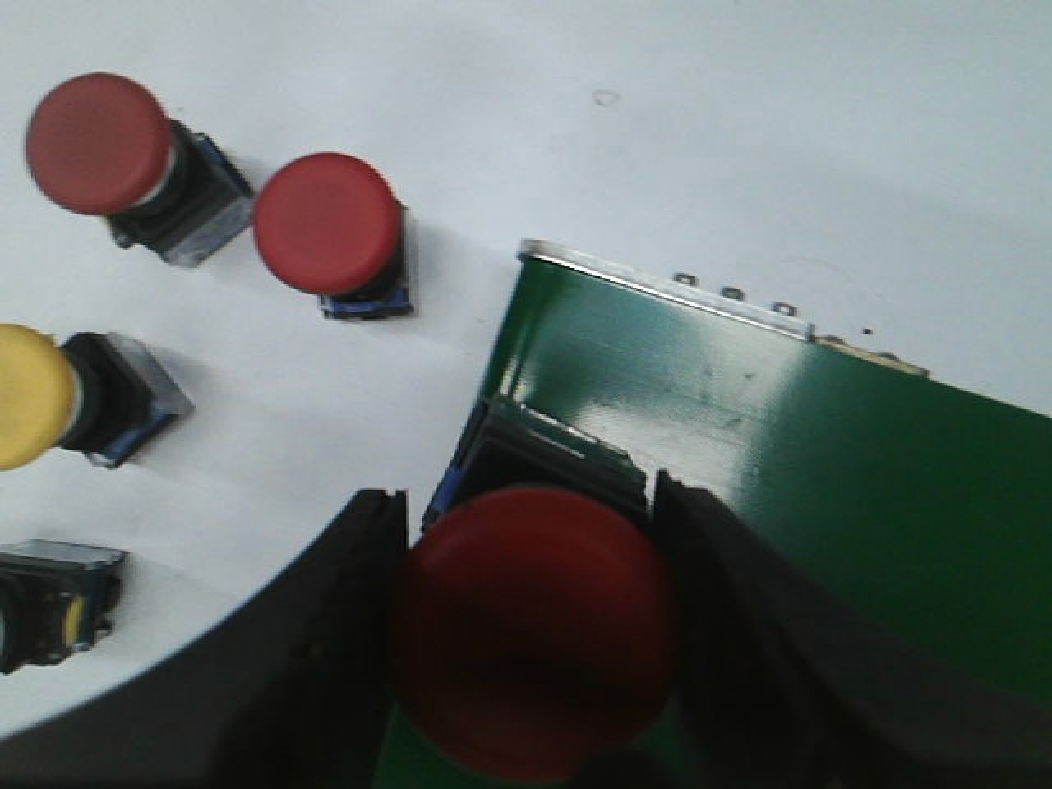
* **the yellow button near x=38, y=385 range from camera (inches):** 8
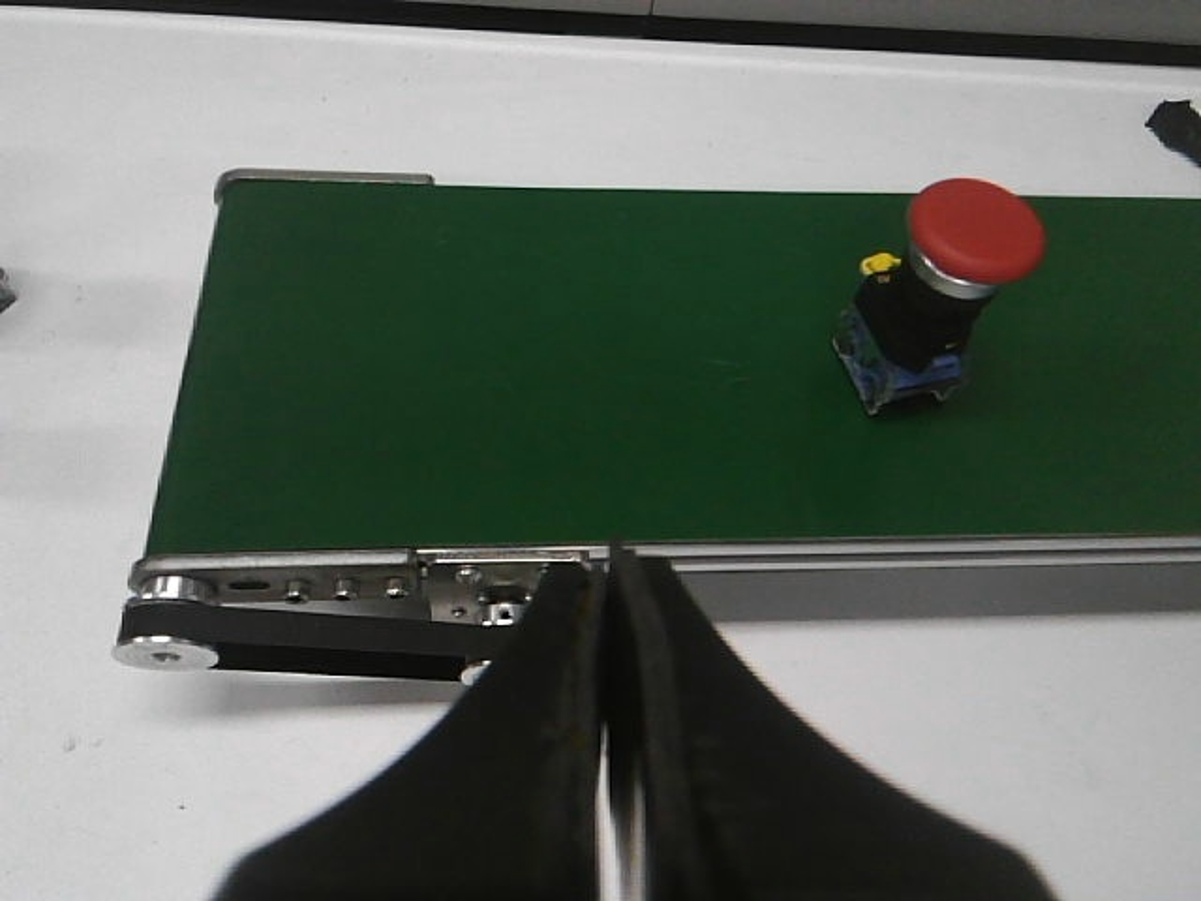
* **the dark red-capped button near x=972, y=229 range from camera (inches):** 10
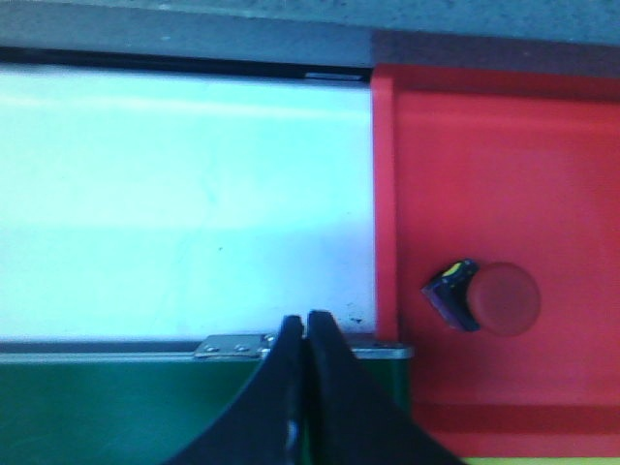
* **the red tray near x=498, y=164 range from camera (inches):** 13
